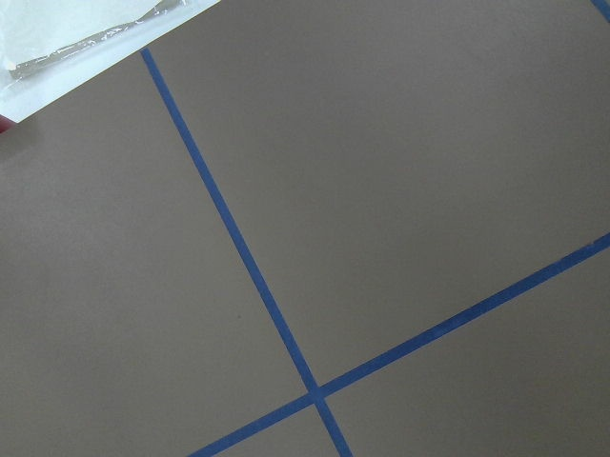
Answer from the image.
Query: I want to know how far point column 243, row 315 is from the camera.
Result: 41.5 cm
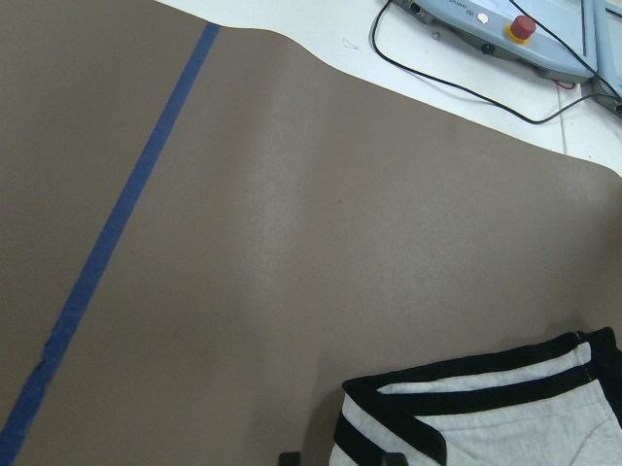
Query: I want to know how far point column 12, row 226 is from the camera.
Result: 23.4 cm
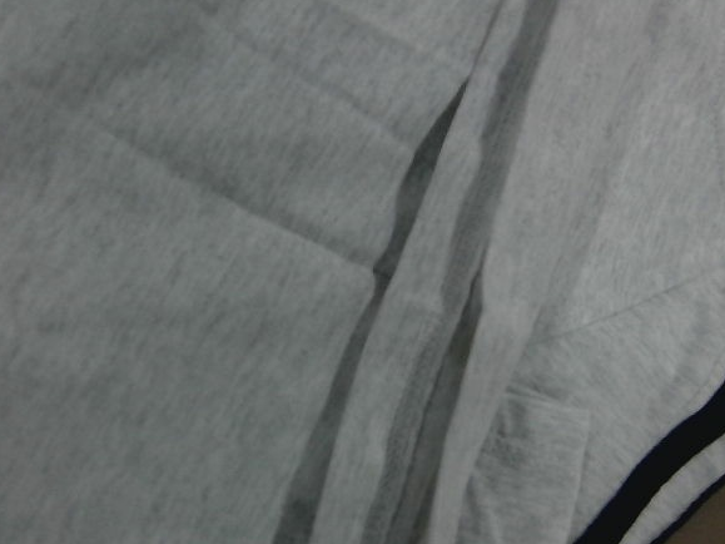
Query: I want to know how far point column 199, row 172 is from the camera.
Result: 16.0 cm
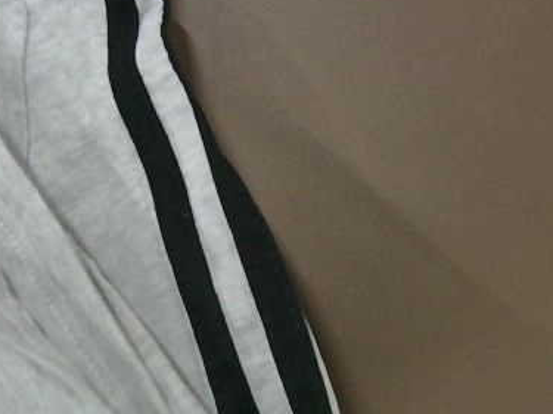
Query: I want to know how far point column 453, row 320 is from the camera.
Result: 20.9 cm
